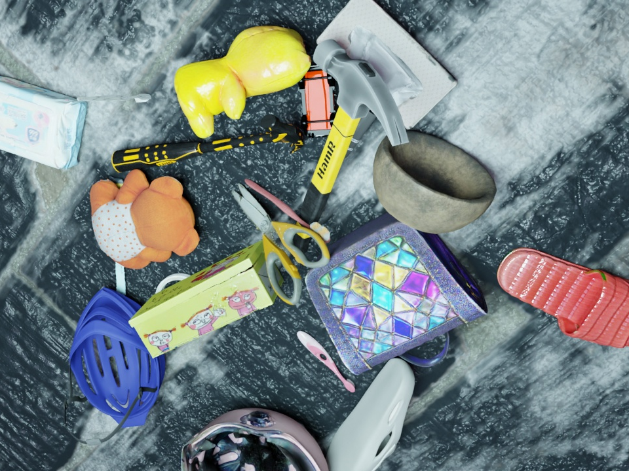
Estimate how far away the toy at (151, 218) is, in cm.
95.7
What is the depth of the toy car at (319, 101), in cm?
85.2
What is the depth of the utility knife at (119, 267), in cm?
102.0
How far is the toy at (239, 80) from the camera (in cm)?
82.2
